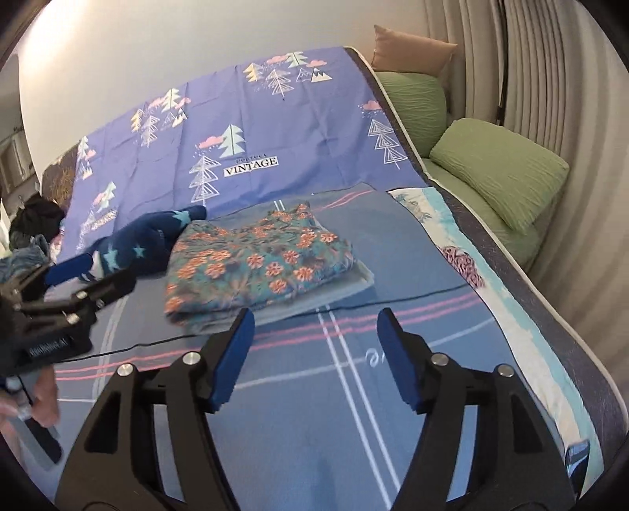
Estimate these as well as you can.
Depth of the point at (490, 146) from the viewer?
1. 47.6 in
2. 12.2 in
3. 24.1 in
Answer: 3
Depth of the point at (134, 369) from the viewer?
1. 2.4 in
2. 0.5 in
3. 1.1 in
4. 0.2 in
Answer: 1
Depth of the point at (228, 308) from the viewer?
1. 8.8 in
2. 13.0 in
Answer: 1
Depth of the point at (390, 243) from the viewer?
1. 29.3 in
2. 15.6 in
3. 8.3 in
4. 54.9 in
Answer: 2
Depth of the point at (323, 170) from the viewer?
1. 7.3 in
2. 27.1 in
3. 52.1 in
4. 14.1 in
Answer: 2
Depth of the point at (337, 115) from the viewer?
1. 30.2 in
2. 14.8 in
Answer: 1
